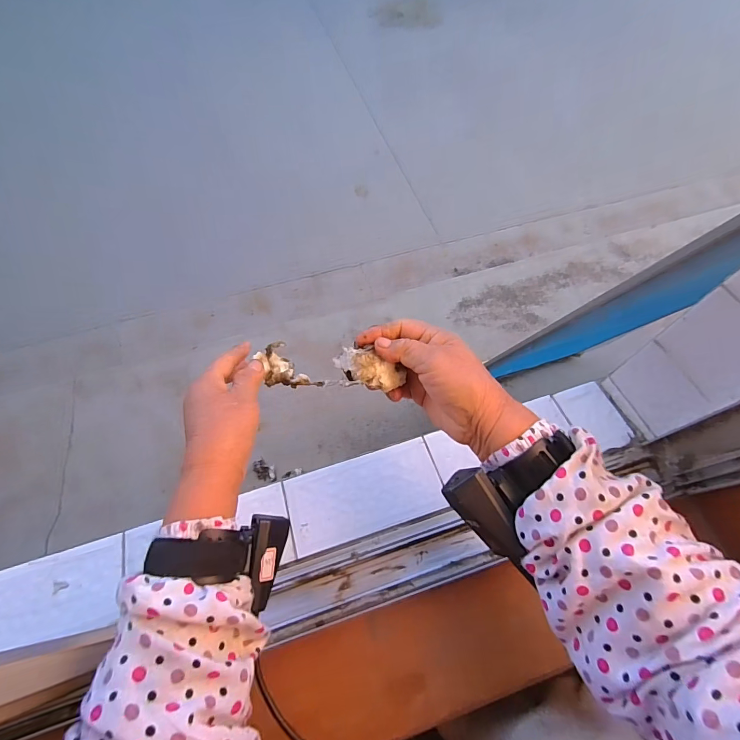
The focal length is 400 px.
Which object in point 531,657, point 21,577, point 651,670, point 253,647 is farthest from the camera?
point 21,577

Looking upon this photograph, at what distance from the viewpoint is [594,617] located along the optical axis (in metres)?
0.266

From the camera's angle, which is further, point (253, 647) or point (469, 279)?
point (469, 279)

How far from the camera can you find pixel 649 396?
0.516 meters

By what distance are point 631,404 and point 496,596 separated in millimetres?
320

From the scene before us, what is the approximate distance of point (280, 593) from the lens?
0.429 meters

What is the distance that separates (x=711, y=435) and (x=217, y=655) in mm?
520

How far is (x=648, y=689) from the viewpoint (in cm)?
23.9

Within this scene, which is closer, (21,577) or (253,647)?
(253,647)

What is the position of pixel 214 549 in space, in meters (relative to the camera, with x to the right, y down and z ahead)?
(-0.110, 0.128, 0.280)

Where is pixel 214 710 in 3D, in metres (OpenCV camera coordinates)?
(-0.093, 0.205, 0.237)

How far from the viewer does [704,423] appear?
1.443 ft

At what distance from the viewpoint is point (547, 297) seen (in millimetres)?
1831

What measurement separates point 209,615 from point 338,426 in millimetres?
1174

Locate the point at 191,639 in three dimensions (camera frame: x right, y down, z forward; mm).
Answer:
(-112, 169, 247)

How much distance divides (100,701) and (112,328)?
184.3 cm

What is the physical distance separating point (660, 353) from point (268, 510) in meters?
0.512

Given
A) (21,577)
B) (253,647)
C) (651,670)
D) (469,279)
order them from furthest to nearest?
(469,279) → (21,577) → (253,647) → (651,670)

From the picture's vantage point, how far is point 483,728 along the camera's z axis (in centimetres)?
44.4

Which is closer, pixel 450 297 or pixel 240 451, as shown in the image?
pixel 240 451

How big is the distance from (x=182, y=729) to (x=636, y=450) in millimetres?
554

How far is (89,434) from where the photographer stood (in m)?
1.402

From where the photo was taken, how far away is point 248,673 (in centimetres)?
25.8
